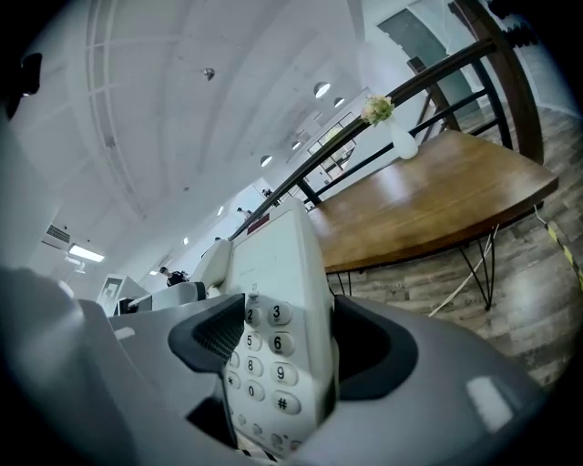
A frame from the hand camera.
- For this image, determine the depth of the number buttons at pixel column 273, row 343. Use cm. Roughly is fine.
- approx. 7 centimetres
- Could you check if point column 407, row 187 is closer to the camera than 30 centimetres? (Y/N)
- N
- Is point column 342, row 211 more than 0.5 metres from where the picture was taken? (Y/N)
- Y
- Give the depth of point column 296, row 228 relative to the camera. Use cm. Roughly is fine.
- approx. 10 centimetres
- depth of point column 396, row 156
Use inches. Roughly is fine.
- approx. 27 inches
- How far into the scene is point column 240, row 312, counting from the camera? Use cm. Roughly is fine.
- approx. 8 centimetres
